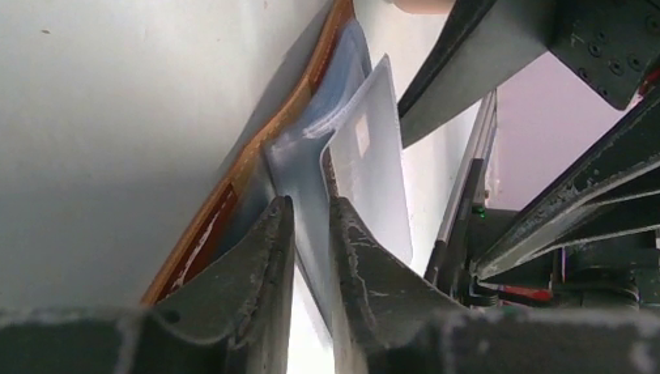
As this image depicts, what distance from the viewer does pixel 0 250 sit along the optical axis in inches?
3.06

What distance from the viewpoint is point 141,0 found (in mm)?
100

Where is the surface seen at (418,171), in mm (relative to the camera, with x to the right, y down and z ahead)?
(52, -9, 331)

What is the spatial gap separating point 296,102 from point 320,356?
0.09 meters

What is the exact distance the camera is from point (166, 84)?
0.11 m

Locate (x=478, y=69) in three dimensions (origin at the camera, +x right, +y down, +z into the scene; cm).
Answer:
(5.3, -4.2, 19.7)

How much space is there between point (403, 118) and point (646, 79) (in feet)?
0.27

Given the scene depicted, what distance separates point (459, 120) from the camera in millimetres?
463

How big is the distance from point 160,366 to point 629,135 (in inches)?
5.60

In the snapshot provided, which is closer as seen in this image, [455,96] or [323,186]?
[323,186]

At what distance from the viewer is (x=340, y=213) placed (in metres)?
0.13

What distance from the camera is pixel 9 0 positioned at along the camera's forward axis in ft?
0.25

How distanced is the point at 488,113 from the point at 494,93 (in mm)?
76

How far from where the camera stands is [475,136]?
55.2 cm

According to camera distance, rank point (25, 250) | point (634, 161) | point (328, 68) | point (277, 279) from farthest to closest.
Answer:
1. point (328, 68)
2. point (634, 161)
3. point (277, 279)
4. point (25, 250)

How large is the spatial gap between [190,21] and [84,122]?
0.117 ft

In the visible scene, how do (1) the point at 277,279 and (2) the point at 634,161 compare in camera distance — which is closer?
(1) the point at 277,279

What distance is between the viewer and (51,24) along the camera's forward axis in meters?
0.08

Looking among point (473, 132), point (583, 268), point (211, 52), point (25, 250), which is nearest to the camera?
point (25, 250)

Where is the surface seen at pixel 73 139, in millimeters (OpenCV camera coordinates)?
(-41, -8, 88)

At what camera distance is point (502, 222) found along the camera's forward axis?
46.0 centimetres

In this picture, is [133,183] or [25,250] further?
[133,183]
